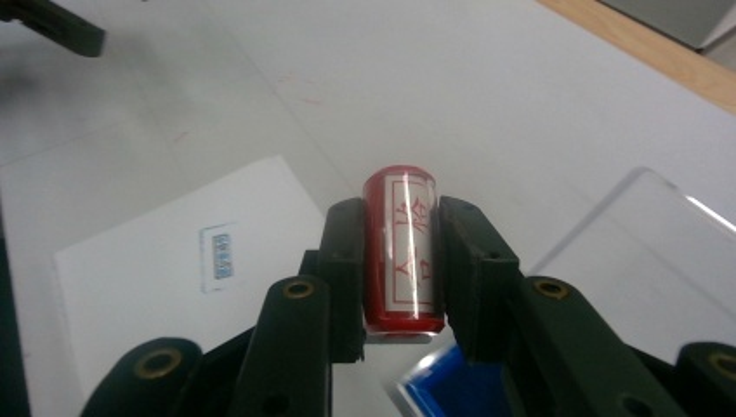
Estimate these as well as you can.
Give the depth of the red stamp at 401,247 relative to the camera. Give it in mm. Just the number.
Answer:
94
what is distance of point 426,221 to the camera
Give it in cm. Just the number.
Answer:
9.8
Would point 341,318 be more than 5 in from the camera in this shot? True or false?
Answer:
false
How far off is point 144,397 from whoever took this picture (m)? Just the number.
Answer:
0.052
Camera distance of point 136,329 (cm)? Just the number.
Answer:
19.8
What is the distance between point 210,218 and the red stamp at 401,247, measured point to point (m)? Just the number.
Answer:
0.180
